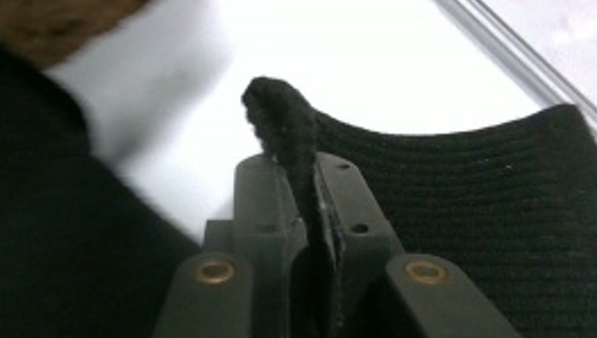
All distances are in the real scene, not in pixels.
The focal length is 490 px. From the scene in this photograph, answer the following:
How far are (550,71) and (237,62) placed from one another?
0.117m

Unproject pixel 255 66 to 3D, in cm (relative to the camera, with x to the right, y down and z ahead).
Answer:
(-1.3, -3.1, 14.8)

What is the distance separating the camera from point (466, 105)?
0.171 m

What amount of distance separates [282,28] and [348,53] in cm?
2.3

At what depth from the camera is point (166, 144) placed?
0.130m

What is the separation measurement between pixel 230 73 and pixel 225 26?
0.054ft

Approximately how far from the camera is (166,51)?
14.0 cm

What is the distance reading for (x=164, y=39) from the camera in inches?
5.53

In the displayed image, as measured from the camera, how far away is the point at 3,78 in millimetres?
103

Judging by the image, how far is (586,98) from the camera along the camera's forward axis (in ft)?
0.624

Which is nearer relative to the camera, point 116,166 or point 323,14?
point 116,166

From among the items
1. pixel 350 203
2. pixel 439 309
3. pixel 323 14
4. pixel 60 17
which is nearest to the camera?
pixel 439 309

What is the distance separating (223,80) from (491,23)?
0.106 metres

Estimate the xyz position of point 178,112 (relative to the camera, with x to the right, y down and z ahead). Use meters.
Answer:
(-0.034, -0.016, 0.135)

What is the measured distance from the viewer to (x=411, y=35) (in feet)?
0.570

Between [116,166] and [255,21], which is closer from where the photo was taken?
[116,166]

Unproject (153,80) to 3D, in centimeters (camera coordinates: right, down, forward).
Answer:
(-4.1, -2.5, 13.5)

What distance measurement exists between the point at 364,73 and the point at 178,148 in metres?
0.067

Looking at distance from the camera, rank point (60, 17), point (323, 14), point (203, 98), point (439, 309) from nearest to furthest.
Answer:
point (439, 309) → point (60, 17) → point (203, 98) → point (323, 14)

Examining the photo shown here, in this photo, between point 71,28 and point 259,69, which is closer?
point 71,28

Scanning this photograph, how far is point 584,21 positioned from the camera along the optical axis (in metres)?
0.206

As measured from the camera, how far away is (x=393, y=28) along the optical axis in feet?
0.565
